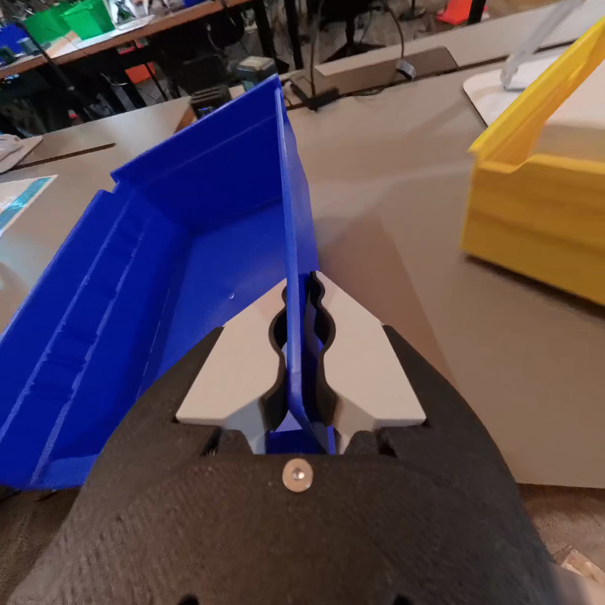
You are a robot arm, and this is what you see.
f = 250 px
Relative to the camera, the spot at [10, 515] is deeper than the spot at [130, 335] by 27.3in.
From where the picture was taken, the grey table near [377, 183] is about 13.3in away.
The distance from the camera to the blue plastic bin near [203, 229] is 13.6in.
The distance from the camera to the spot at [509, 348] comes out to 8.2in.
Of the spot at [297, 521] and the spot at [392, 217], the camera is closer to the spot at [297, 521].
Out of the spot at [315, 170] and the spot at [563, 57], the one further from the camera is the spot at [315, 170].
